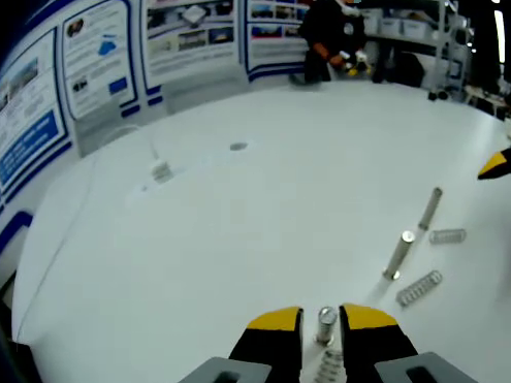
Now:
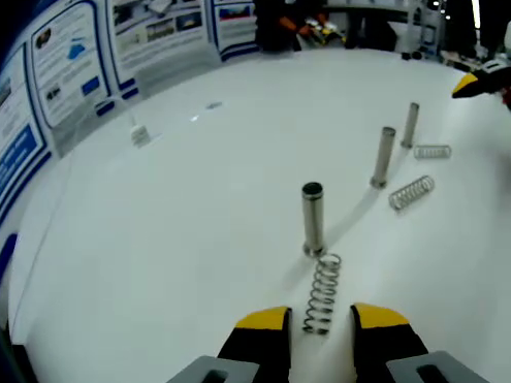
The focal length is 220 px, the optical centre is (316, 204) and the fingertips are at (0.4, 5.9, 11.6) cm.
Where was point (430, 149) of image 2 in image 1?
[446, 233]
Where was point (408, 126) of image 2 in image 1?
[428, 210]
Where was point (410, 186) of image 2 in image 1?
[419, 282]
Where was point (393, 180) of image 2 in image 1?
[406, 269]
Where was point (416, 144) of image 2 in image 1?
[433, 227]
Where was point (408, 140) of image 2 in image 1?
[425, 223]
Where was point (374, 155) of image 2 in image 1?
[391, 238]
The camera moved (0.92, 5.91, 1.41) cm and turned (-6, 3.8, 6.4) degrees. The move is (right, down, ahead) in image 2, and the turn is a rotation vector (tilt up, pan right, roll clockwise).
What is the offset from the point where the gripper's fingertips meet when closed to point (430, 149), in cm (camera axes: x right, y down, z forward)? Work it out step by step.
Match in image 1: (446, 233)
Lens distortion: too large to triangulate
Depth: about 23.2 cm
Right of the camera: about 13.8 cm
Down from the camera: about -6.6 cm
From the fingertips = (right, down, depth) - fingertips = (13.8, -6.6, 23.2) - (0.4, 5.9, 11.6) = (13.4, -12.5, 11.6) cm
Between the fingers? no
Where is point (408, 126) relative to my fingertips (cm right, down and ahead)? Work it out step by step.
Match in image 1: (428, 210)
Lens distortion: too large to triangulate
Depth: about 23.4 cm
Right of the camera: about 11.0 cm
Down from the camera: about -9.3 cm
From the fingertips = (right, down, depth) - fingertips = (11.0, -9.3, 23.4) - (0.4, 5.9, 11.6) = (10.6, -15.2, 11.8) cm
Between the fingers? no
